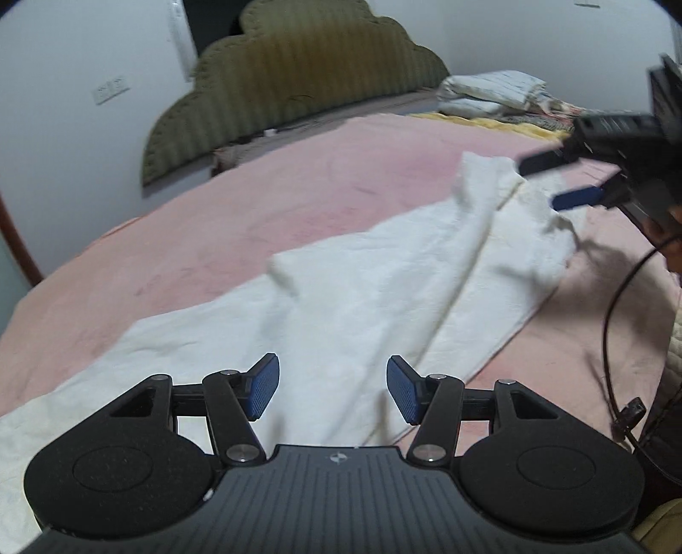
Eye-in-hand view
Along the viewing direction, how far away is the spot at (432,73)?
Answer:
65.5 inches.
Checking: how far is the bed @ (298,179) from my camera right now?
Answer:
22.4 inches, roughly.
depth from camera for the spot at (275,138)
Answer:
Roughly 47.2 inches from the viewpoint.
For the log: distance between the spot at (255,243) and the spot at (275,138)?
Answer:
roughly 38.3 inches
Say the depth of the spot at (255,243).
Answer:
16.3 inches, roughly.
Need to know if the spot at (418,200) is further from the camera than the spot at (269,16).
Answer:
No
